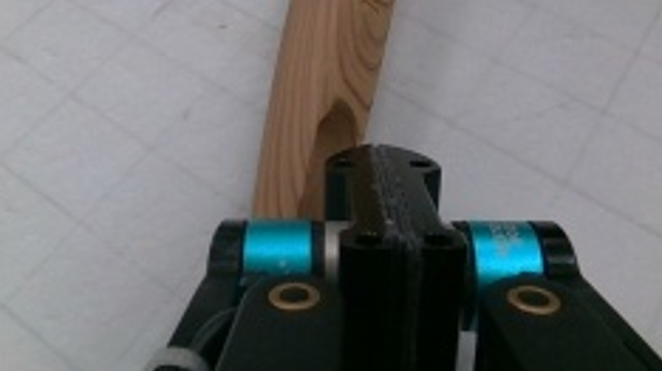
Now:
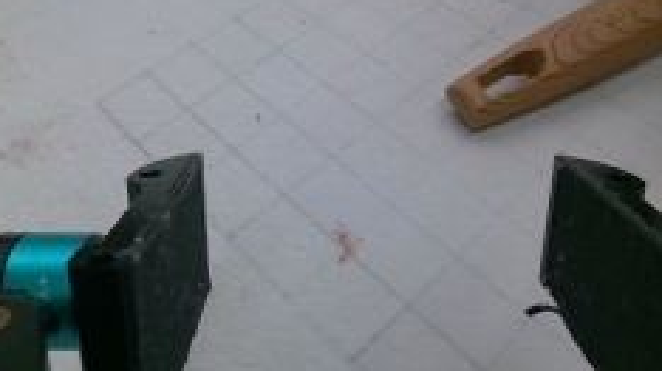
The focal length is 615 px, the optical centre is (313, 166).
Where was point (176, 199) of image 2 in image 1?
on the gripper
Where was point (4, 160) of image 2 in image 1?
out of view
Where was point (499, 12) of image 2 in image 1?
out of view
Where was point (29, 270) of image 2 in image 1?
on the gripper
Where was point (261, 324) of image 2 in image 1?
out of view
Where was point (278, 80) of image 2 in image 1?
out of view
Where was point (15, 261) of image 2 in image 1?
on the gripper
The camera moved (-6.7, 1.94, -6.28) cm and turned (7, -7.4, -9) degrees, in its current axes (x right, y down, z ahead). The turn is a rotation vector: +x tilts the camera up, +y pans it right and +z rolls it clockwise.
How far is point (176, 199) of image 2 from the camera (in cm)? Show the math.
Match in image 1: it moves with the camera, so can't triangulate
Depth ≈ 9.0 cm
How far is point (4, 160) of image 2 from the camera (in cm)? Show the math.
Match in image 1: out of view, so can't triangulate
Depth ≈ 18.9 cm
